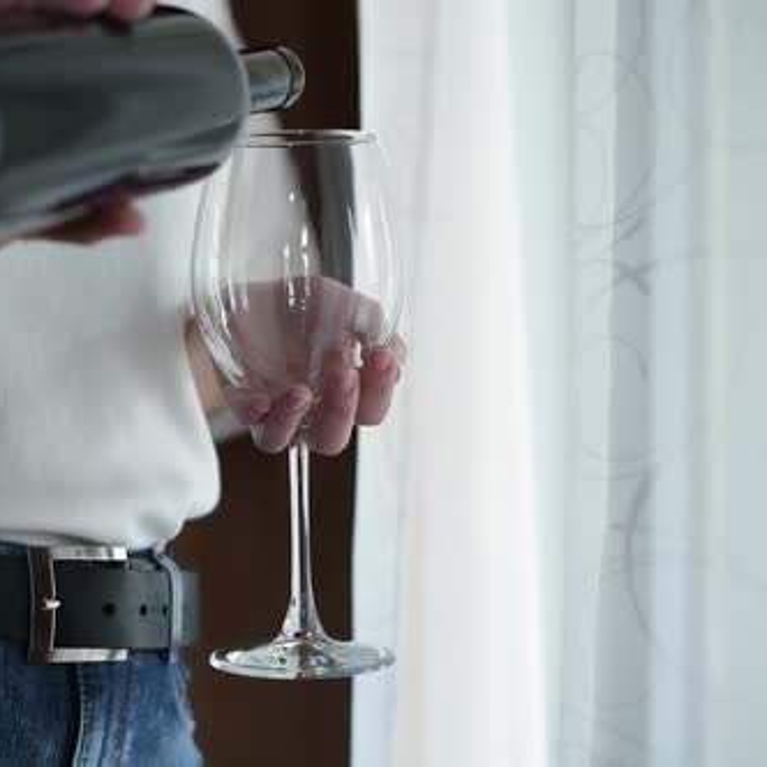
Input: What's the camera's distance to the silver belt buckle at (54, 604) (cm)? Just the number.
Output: 120.8
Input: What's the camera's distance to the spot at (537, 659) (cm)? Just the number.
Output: 131.3
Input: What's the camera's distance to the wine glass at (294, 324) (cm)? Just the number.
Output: 111.5
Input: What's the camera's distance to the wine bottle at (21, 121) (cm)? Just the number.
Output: 84.5
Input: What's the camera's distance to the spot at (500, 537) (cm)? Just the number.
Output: 132.2
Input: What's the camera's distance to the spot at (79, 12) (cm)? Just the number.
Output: 90.2
